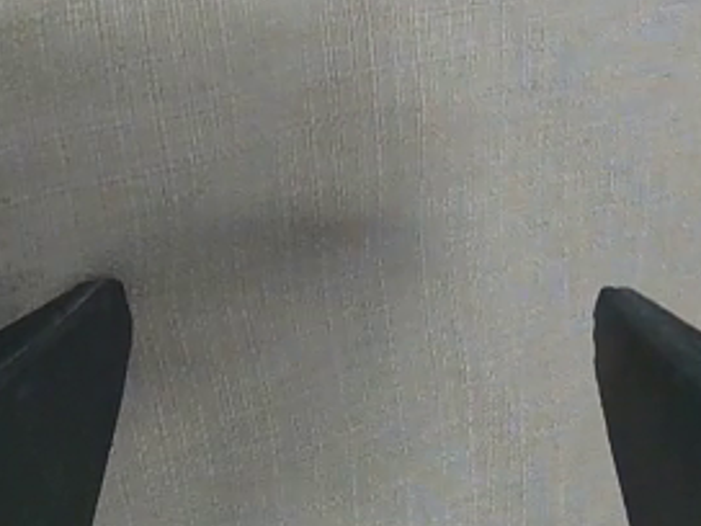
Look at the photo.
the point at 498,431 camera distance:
7.9 inches
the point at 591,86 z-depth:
7.3 inches
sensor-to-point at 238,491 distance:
6.9 inches
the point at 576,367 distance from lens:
8.1 inches
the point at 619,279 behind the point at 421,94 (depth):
1.4 inches
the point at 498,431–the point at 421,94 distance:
2.8 inches
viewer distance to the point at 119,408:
6.3 inches
